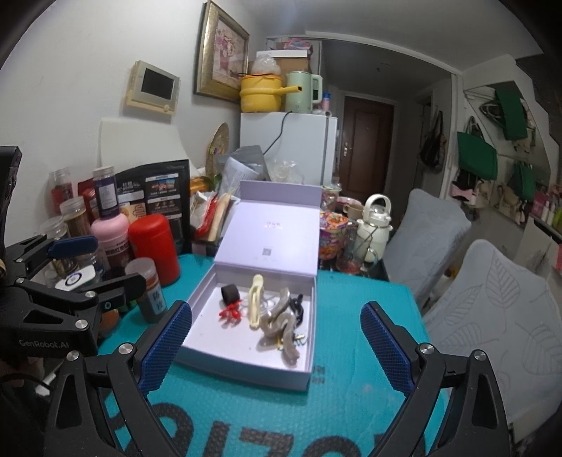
The range from the camera to the point at x=348, y=149 is 137.8 inches.
The camera sees the point at x=325, y=220 at a depth of 23.6 inches.
Judging by eye, the point at x=130, y=156 is 19.5 inches from the camera.
In this image, the depth of the point at x=295, y=363 is roughly 12.1 inches.
Looking through the camera, the point at x=386, y=146 is about 127.0 inches away.
The z-distance from the camera to the point at x=134, y=104 is 17.0 inches.
